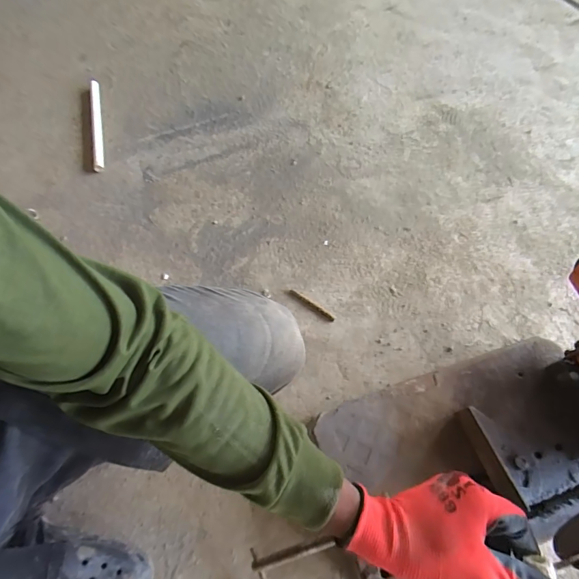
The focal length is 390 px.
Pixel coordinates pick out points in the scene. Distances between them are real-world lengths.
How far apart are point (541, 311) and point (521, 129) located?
20.60 inches

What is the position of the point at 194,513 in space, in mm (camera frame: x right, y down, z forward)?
(-151, 354, 614)

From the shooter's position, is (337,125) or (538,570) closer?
(538,570)

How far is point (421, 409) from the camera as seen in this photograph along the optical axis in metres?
0.609

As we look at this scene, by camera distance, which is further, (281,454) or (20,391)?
(20,391)

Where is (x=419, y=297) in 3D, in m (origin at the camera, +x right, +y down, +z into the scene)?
(0.262, 0.016, 0.783)

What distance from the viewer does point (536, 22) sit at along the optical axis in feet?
3.878

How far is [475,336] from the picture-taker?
0.744 metres

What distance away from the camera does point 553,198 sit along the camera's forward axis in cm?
90.0

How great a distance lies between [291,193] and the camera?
90.2 cm

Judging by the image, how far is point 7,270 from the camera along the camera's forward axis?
0.236 meters

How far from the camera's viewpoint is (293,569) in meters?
0.576

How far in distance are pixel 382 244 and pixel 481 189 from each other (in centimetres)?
29.4

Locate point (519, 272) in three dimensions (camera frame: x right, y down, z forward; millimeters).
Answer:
(479, -35, 809)

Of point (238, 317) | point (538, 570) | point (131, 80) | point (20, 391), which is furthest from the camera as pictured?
point (131, 80)

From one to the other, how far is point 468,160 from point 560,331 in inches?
17.87

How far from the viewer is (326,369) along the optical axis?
2.350ft

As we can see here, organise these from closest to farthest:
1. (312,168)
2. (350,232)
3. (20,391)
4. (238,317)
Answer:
1. (20,391)
2. (238,317)
3. (350,232)
4. (312,168)

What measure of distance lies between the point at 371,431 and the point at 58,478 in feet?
1.353

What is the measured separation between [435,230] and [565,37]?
848mm

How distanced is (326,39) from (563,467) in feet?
3.839

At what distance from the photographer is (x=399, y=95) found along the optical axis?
3.460 feet

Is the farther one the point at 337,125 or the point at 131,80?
the point at 131,80
